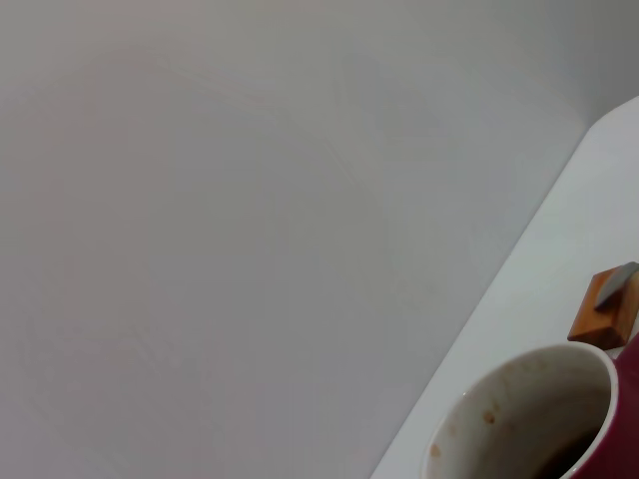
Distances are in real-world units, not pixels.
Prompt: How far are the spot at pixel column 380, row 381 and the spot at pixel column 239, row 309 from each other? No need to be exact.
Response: 13 cm

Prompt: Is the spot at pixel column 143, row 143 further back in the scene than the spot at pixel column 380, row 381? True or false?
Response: false

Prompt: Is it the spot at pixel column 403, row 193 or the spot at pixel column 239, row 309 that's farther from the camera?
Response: the spot at pixel column 403, row 193

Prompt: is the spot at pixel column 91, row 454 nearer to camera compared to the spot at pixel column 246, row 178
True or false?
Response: true

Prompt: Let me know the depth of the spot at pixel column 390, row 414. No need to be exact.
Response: 48 cm

